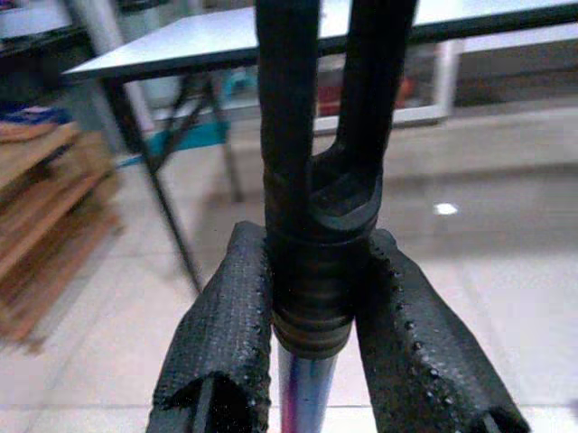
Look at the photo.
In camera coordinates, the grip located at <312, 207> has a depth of 7 cm.
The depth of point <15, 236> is 105 cm.
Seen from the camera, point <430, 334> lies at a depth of 6 cm.
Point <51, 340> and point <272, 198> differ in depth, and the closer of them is point <272, 198>.
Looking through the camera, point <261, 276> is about 7 cm away.
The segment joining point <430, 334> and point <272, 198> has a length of 4 cm.
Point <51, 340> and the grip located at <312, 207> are 123 cm apart.
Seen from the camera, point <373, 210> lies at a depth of 7 cm.
